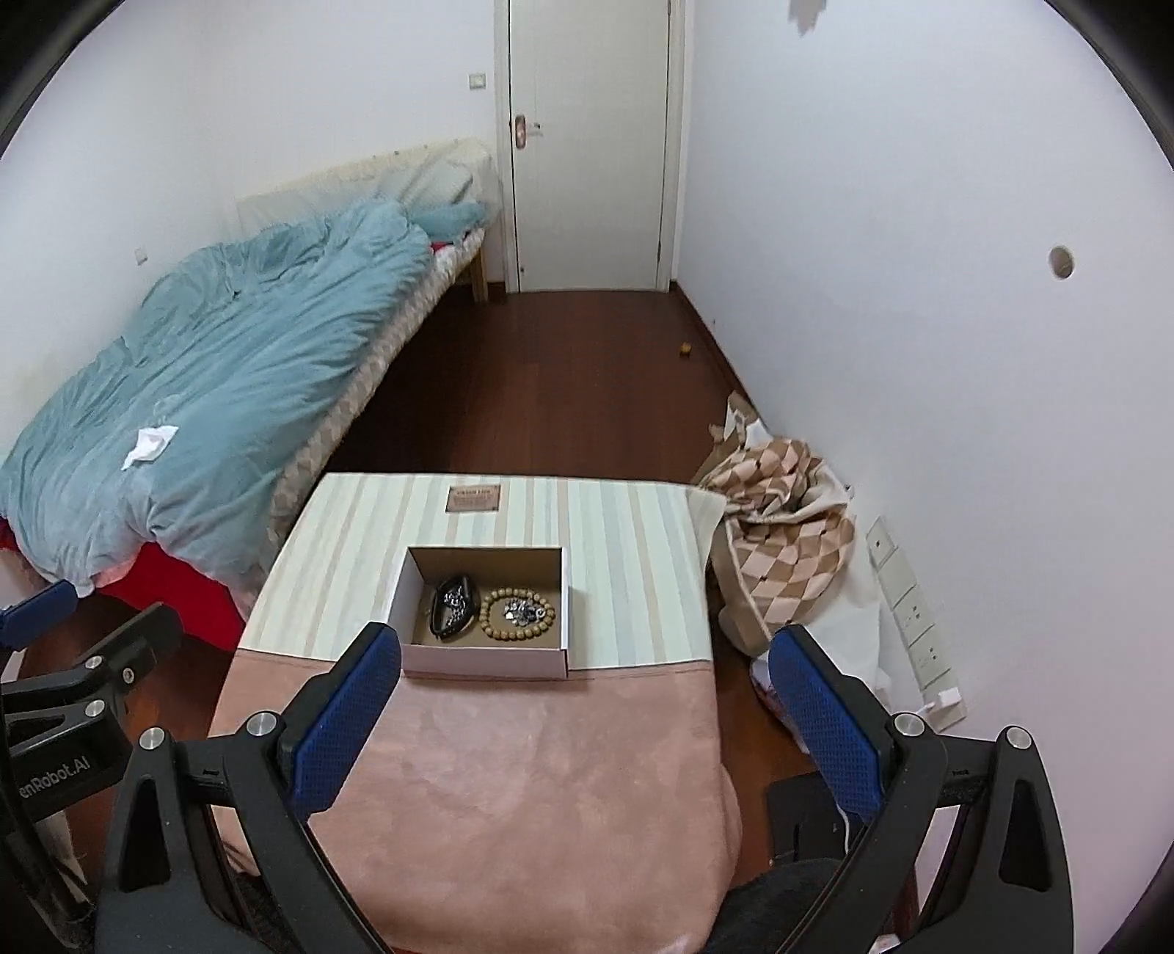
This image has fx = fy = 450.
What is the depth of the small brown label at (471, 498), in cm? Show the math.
True size ~ 7.4 cm
Endpoints: (447, 499), (499, 498)
Size in the image = sqrt((499 - 447)**2 + (499 - 498)**2) = 52 px
Distance from the camera = focal length * true size / size in the image = 450 * 7.4 / 52 = 64.0 cm
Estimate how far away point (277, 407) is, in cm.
60.0
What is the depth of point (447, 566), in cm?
48.6
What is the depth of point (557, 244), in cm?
215.9
